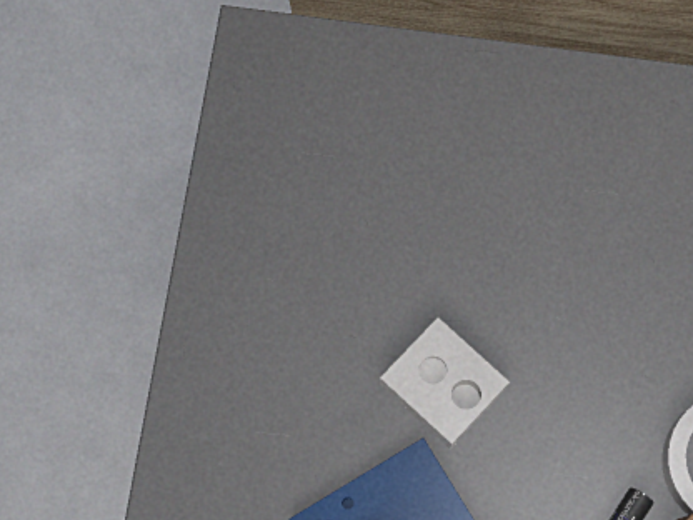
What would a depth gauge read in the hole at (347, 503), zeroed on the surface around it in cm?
1.2
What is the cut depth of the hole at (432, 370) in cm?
0.8
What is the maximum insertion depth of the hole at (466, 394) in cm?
2.0
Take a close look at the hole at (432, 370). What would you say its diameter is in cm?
2.1
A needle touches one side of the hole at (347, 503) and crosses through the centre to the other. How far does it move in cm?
0.9
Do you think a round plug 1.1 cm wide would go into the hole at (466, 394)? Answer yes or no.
yes
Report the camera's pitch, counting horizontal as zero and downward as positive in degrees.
73
